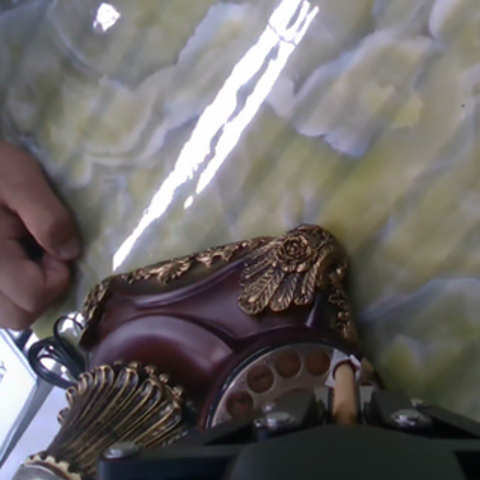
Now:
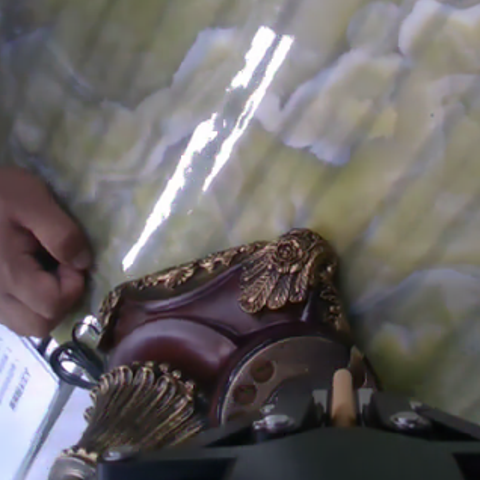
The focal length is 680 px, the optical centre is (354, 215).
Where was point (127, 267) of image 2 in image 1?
[119, 261]
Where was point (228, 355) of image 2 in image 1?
[223, 359]
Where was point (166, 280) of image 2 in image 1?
[159, 273]
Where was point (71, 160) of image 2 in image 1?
[65, 141]
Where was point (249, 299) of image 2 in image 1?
[250, 299]
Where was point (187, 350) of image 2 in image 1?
[178, 352]
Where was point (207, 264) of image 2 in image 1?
[205, 259]
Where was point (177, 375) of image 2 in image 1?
[164, 378]
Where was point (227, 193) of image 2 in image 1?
[231, 184]
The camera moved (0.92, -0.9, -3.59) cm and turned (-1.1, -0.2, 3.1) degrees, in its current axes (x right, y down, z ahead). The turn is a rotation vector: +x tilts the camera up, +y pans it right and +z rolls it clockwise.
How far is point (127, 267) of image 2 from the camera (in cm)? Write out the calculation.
Match in image 1: (119, 261)
Lens distortion: small
With the camera's turn undone = (119, 261) rotated by (1.1, 0.2, -3.1) degrees = (124, 260)
Disparity in y = 260 − 267 = -7 px, too small to triangulate
Estimated depth ≈ 50.6 cm
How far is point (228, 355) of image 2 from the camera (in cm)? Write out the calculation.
Match in image 1: (223, 359)
Lens distortion: small
With the camera's turn undone = (223, 359) rotated by (1.1, 0.2, -3.1) degrees = (234, 352)
Disparity in x = 234 − 228 = 6 px, too small to triangulate
Estimated depth ≈ 37.0 cm
